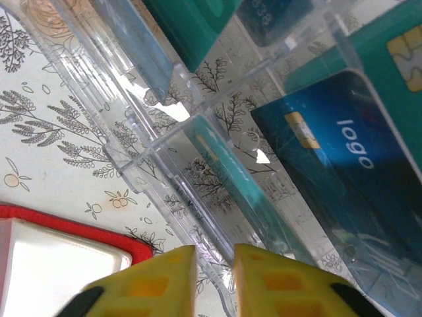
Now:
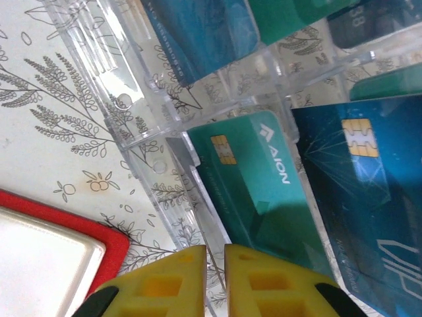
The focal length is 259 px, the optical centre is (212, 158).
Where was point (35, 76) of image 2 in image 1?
[57, 117]
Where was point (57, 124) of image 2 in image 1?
[79, 154]
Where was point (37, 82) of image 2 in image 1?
[59, 122]
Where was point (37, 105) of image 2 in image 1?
[62, 141]
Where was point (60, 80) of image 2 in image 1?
[75, 117]
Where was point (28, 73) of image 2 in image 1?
[52, 116]
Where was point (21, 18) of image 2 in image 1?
[40, 74]
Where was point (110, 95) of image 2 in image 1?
[115, 122]
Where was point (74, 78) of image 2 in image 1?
[86, 113]
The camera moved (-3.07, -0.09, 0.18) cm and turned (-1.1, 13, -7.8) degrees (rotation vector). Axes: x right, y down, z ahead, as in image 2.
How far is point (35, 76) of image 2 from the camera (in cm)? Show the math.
In image 1: (57, 117)
Lens distortion: small
Without the rotation = (57, 117) rotated by (1.1, -13, 7.8) degrees = (-29, 75)
Parallax in x = -29 - 35 = -64 px
Pixels from centre = -29 - 212 = -241 px
Depth = (focal length * move right - pixels from centre * move ahead) / parallax = (259 * (-3.07) - (-241) * 0.18) / (-64) = (-795.13 - (-43.38)) / (-64) = -751.75 / (-64) = 11.7 cm
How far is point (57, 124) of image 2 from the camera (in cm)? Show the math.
In image 1: (79, 154)
Lens distortion: small
Without the rotation = (79, 154) rotated by (1.1, -13, 7.8) degrees = (-4, 123)
Parallax in x = -4 - 57 = -61 px
Pixels from centre = -4 - 212 = -216 px
Depth = (focal length * move right - pixels from centre * move ahead) / parallax = (259 * (-3.07) - (-216) * 0.18) / (-61) = (-795.13 - (-38.88)) / (-61) = -756.25 / (-61) = 12.4 cm
